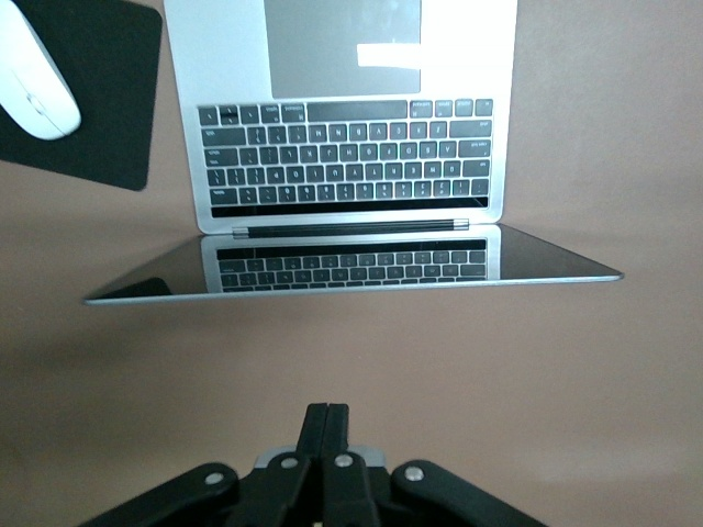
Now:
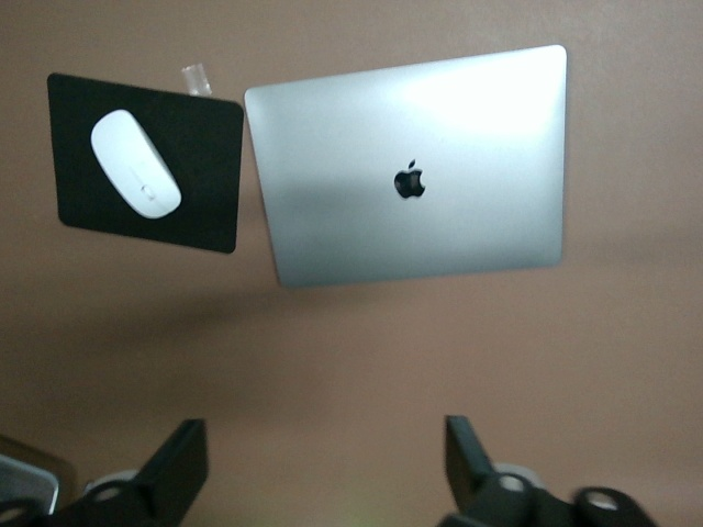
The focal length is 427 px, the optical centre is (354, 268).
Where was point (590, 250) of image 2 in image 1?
[532, 208]
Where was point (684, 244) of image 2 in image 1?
[621, 207]
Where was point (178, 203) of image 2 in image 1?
[76, 124]
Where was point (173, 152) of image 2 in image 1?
[71, 60]
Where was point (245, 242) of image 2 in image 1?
[159, 177]
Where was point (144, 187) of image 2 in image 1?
[30, 97]
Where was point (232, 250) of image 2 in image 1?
[142, 188]
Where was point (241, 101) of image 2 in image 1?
[159, 7]
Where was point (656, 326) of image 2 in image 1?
[591, 292]
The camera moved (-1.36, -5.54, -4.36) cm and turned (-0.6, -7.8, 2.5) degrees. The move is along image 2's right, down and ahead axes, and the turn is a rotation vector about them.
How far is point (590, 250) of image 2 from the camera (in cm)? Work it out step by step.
Match in image 1: (532, 208)
Lens distortion: small
Without the rotation = (532, 208) rotated by (0.6, 7.8, -2.5) degrees = (602, 189)
Parallax in y = 189 − 250 = -61 px
Pixels from centre = 189 − 268 = -79 px
Depth = (focal length × move down − pixels from centre × move ahead) ÷ parallax = (427 × (-5.54) − (-79) × (-4.36)) ÷ (-61) = (-2365.58 − 344.44) ÷ (-61) = -2710.02 ÷ (-61) = 44.4 cm
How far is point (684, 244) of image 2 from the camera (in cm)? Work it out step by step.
Match in image 1: (621, 207)
Lens distortion: small
Without the rotation = (621, 207) rotated by (0.6, 7.8, -2.5) degrees = (707, 182)
Parallax in y = 182 − 244 = -62 px
Pixels from centre = 182 − 268 = -86 px
Depth = (focal length × move down − pixels from centre × move ahead) ÷ parallax = (427 × (-5.54) − (-86) × (-4.36)) ÷ (-62) = (-2365.58 − 374.96) ÷ (-62) = -2740.54 ÷ (-62) = 44.2 cm
